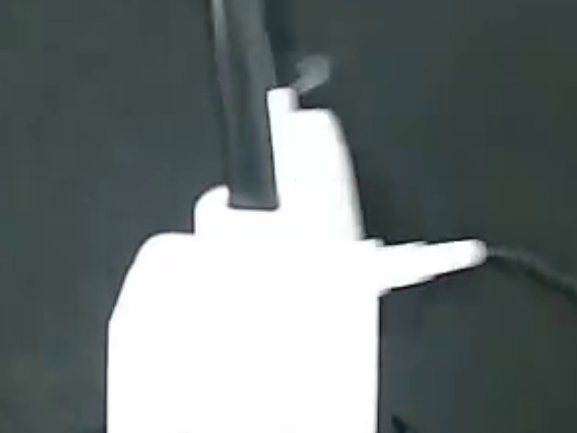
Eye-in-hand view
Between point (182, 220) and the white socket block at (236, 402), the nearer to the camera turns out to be the white socket block at (236, 402).
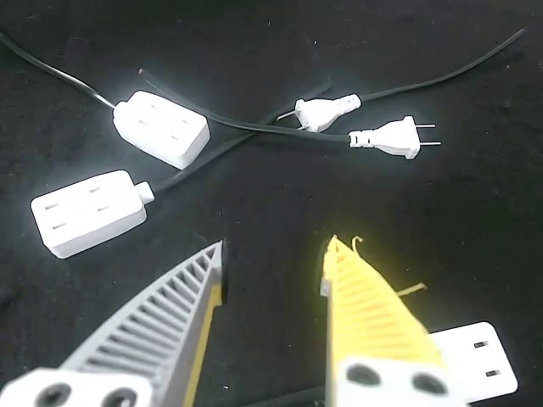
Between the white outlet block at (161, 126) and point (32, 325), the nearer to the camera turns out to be point (32, 325).
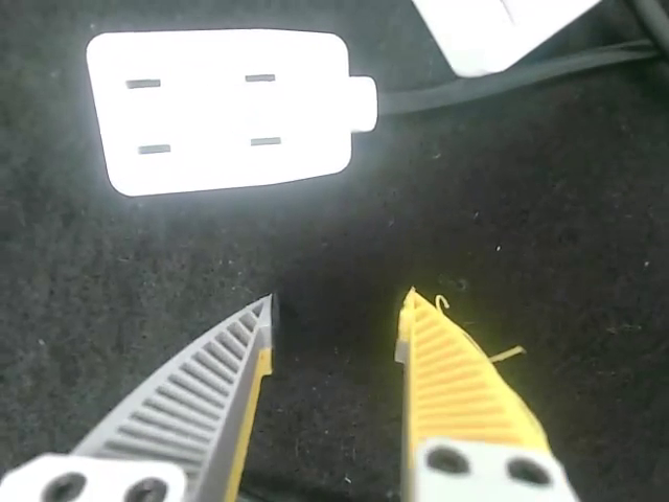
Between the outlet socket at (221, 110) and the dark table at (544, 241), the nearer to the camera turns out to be the outlet socket.
